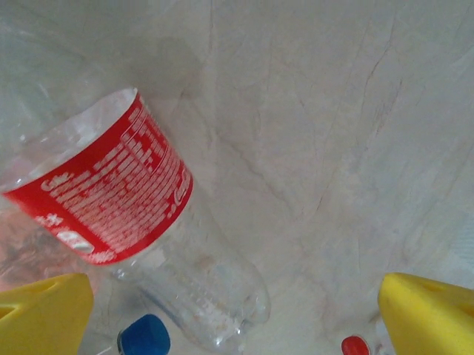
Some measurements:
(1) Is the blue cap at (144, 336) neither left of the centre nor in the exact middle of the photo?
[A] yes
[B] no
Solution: B
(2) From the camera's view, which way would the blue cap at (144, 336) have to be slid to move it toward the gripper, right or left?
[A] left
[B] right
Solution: B
